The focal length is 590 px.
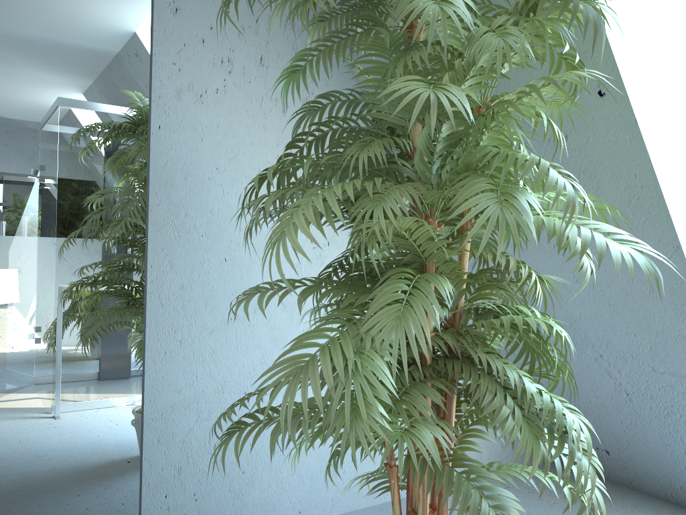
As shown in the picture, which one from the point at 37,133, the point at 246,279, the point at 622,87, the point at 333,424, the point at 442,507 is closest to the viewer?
the point at 333,424

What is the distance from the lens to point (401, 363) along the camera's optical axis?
1478 millimetres

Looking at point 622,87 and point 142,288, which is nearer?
point 622,87

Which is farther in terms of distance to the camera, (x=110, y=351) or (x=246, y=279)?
(x=246, y=279)

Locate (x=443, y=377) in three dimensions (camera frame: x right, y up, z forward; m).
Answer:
(0.22, -0.26, 1.30)

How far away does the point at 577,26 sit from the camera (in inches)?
67.0

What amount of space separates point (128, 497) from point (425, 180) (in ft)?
5.14

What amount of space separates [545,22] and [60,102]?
1518 mm

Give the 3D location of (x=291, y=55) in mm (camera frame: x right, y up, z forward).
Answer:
(-205, 808, 2376)

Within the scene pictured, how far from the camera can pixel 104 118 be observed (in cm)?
201

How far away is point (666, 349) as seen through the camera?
2205 mm

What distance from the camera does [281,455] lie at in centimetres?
238

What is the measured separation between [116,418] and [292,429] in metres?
1.13

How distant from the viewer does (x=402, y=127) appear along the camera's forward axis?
1436 mm

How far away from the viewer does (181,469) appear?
216 centimetres

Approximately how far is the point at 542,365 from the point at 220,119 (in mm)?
1426

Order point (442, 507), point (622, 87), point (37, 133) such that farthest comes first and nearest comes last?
point (37, 133)
point (622, 87)
point (442, 507)

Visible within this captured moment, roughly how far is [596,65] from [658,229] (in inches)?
22.6

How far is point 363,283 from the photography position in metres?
1.54

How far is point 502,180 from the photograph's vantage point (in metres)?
1.07

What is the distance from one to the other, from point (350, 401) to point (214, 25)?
5.47 ft

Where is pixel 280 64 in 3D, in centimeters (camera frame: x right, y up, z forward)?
(-25, 76, 235)

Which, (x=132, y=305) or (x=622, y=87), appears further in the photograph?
(x=132, y=305)
